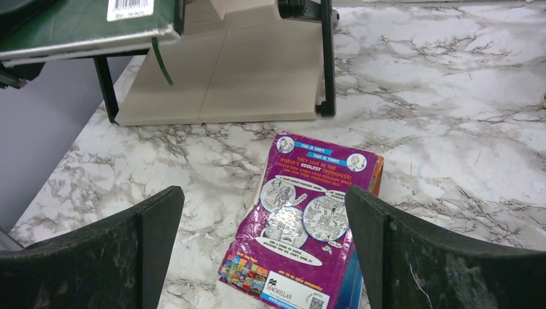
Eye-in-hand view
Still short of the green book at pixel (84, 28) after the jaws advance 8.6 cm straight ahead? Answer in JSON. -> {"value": true}
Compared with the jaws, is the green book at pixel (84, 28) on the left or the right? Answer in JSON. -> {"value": "left"}
